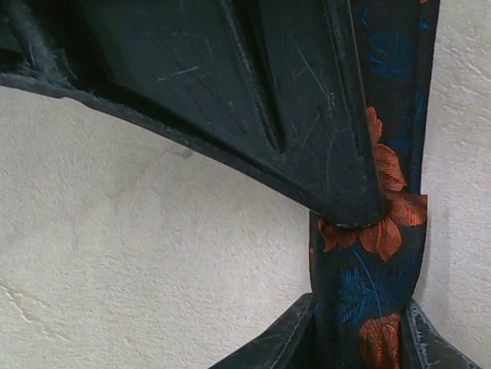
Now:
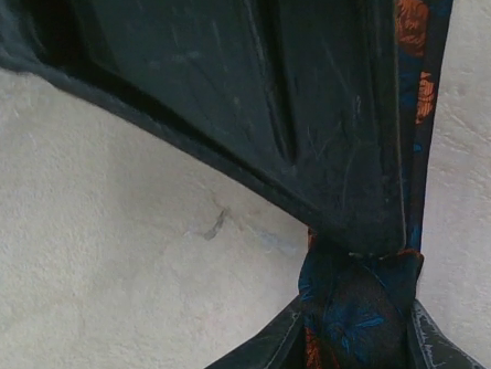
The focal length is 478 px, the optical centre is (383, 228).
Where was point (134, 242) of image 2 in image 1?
[118, 163]
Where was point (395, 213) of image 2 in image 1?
moved
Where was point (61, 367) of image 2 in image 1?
[58, 277]
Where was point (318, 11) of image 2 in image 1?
moved
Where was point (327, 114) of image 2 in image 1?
moved
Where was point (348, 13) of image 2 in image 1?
moved
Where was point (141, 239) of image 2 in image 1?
[125, 160]
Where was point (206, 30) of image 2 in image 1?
moved
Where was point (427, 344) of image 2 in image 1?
on the gripper
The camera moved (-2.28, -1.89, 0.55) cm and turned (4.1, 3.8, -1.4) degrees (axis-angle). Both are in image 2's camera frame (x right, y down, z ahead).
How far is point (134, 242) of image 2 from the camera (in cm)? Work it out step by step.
In image 1: (118, 163)
Lens distortion: small
Corrected for the turn = (118, 163) rotated by (-4.1, -3.8, 1.4) degrees = (79, 189)
Parallax in x = 79 - 134 = -55 px
Pixels from centre = 79 - 383 = -304 px
Depth = (focal length * move right - pixels from centre * move ahead) / parallax = (478 * (-2.28) - (-304) * 0.55) / (-55) = (-1089.84 - (-167.2)) / (-55) = -922.64 / (-55) = 16.8 cm
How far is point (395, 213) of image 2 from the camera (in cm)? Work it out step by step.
In image 1: it moved, so can't triangulate
Depth: about 11.1 cm
